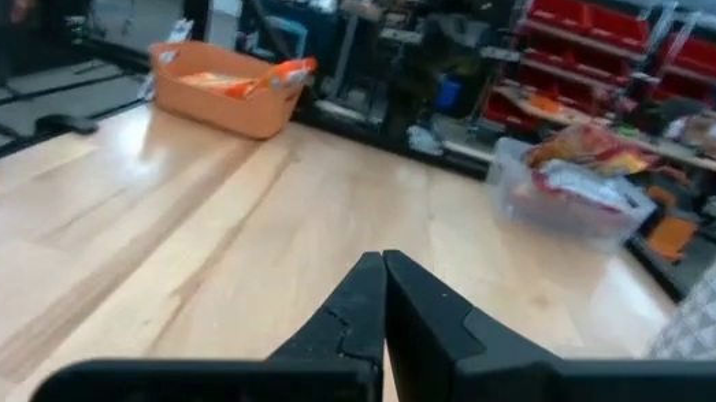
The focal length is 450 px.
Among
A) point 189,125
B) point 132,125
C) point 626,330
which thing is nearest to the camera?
point 626,330

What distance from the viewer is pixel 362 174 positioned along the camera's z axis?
0.606 metres

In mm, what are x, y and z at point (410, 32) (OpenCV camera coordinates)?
(62, -203, 530)

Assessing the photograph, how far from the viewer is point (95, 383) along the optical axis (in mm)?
34

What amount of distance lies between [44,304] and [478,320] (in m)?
0.293

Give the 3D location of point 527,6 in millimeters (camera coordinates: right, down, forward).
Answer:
(1296, -1496, 3417)

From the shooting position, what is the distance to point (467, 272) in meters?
0.458

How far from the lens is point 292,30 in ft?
8.260

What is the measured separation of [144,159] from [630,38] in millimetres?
3917

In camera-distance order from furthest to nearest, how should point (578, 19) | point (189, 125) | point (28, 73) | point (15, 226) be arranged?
1. point (578, 19)
2. point (28, 73)
3. point (189, 125)
4. point (15, 226)

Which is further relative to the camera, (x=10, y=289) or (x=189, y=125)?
(x=189, y=125)

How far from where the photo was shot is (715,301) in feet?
1.068

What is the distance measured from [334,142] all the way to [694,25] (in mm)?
4037

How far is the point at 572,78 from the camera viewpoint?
3499 millimetres

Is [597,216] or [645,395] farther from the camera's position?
[597,216]

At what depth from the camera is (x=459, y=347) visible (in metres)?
0.062

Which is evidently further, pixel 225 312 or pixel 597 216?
pixel 597 216

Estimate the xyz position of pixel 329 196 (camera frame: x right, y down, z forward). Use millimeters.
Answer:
(-34, -6, 520)

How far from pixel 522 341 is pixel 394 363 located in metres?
0.034

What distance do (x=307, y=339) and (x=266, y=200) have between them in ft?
1.351

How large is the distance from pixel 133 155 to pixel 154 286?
0.216 metres

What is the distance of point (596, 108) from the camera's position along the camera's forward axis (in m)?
3.217

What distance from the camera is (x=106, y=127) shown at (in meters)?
0.501
